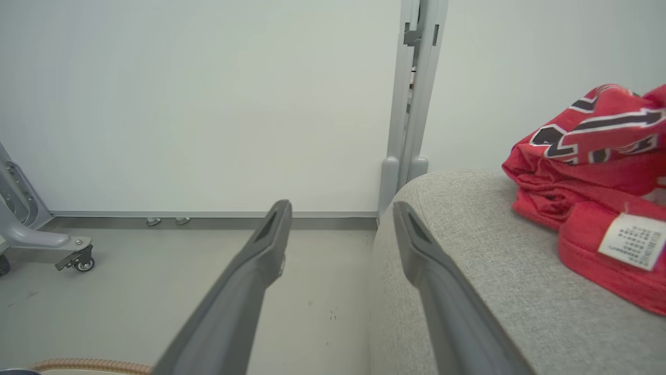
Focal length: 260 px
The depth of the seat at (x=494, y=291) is 6.7 inches.
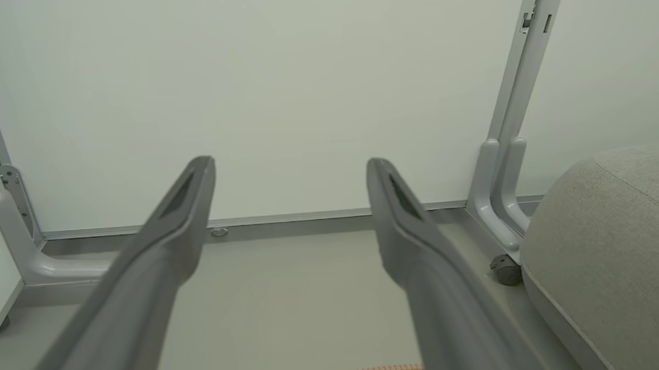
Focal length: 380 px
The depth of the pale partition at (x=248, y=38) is 24.2 inches.
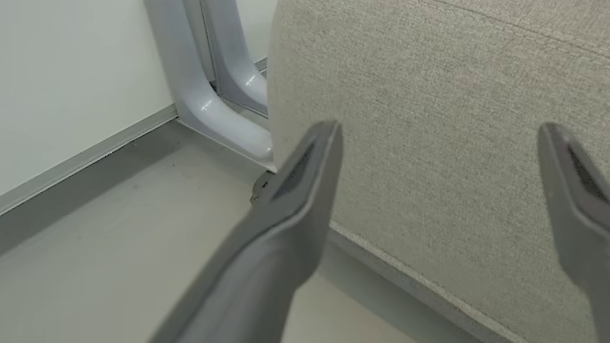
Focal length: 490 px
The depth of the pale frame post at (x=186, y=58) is 23.9 inches.
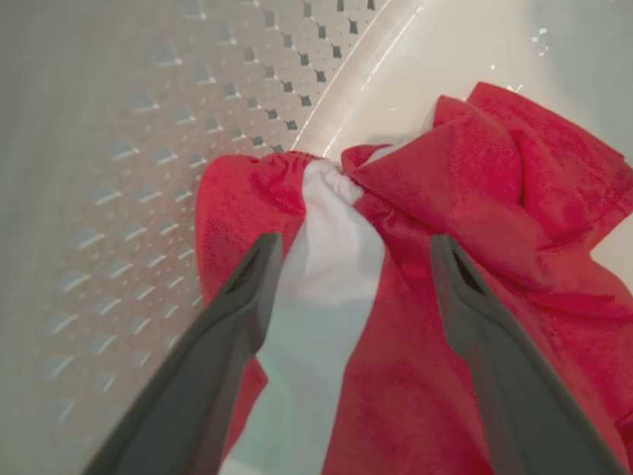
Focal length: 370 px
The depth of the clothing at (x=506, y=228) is 5.3 inches.
